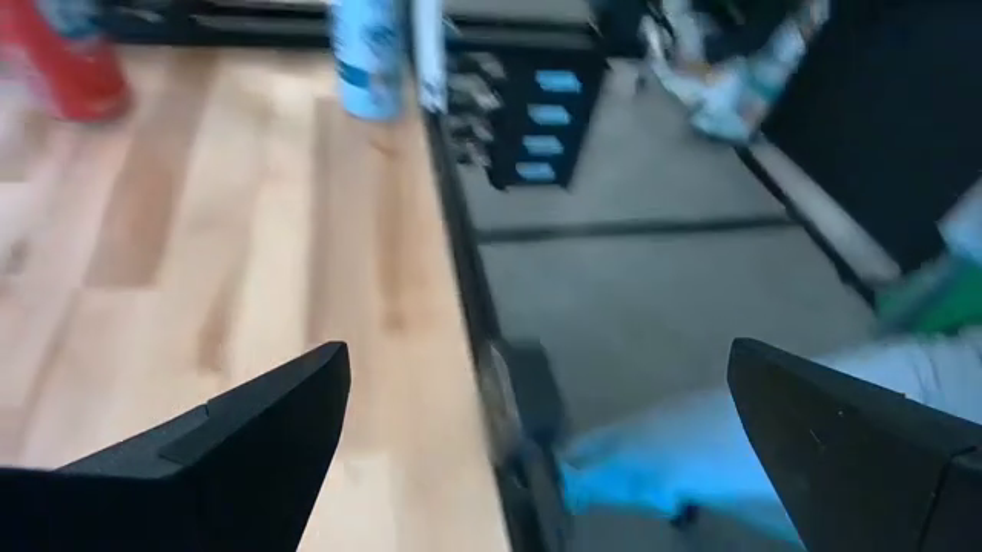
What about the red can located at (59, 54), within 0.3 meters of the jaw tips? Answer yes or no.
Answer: No.
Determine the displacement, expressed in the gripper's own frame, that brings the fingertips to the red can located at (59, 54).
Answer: 0.318 meters to the left, 0.087 meters up and 0.283 meters forward.
